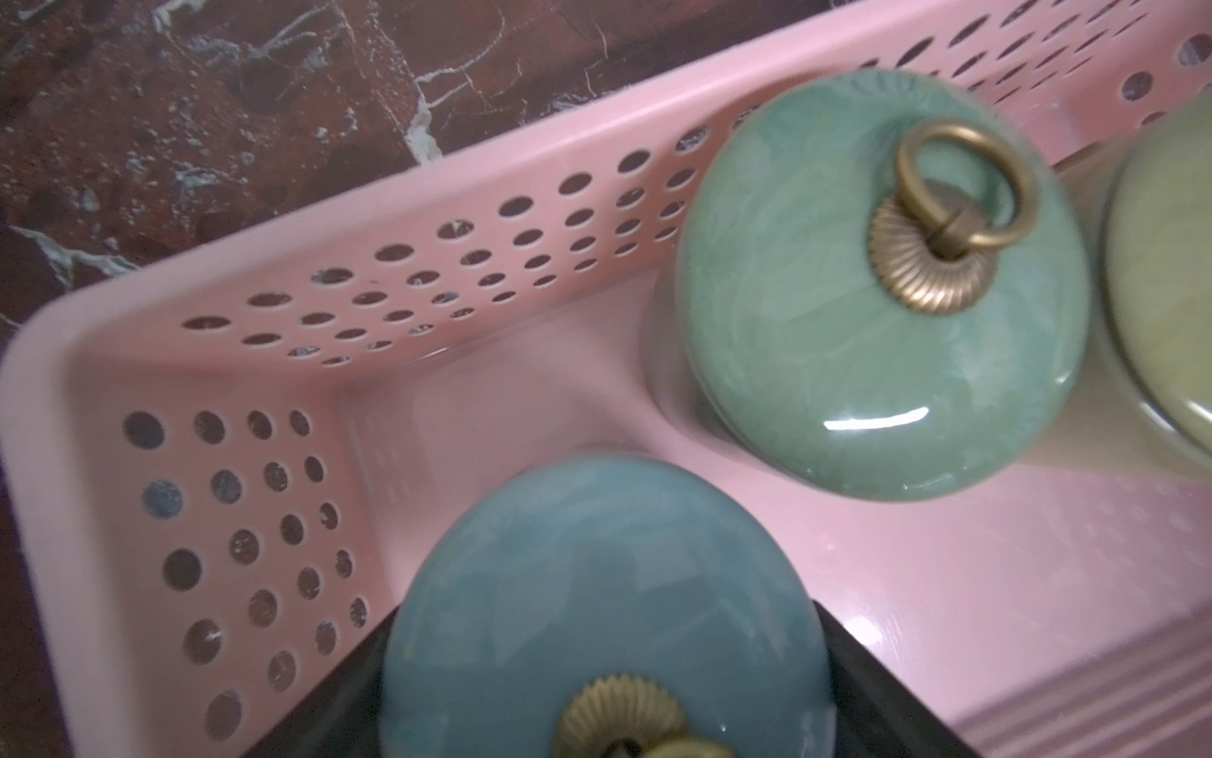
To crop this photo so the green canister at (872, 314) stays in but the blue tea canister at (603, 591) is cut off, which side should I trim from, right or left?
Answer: Left
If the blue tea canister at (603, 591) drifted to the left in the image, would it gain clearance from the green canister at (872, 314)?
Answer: Yes
